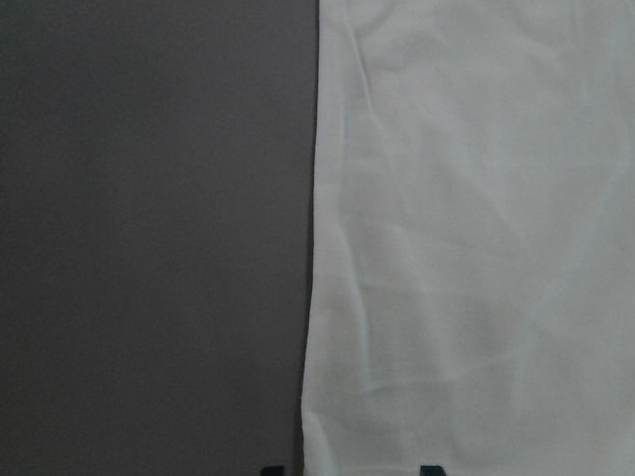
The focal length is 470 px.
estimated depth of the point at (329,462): 0.165 m
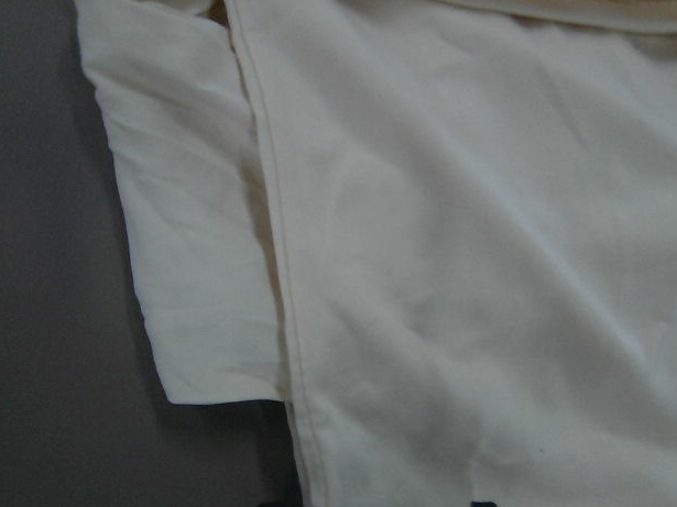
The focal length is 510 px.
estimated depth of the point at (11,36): 0.172 m
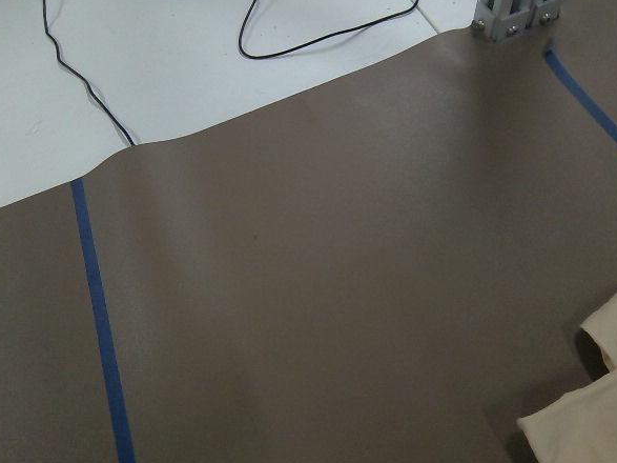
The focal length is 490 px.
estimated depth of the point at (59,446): 0.304 m
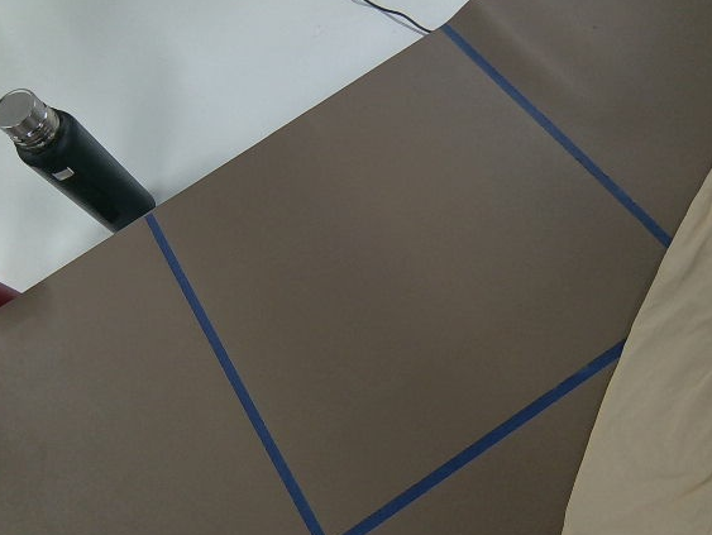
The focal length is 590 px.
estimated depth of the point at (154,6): 0.940 m
